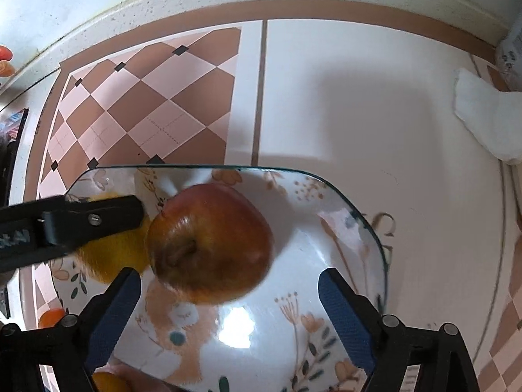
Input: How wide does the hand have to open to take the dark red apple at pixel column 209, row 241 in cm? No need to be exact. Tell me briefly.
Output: Just about 6 cm.
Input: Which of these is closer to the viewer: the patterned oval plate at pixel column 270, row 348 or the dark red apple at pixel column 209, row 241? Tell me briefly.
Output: The dark red apple sits closer.
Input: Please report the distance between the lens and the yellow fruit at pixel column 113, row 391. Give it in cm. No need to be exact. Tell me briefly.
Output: Estimated at 15 cm.
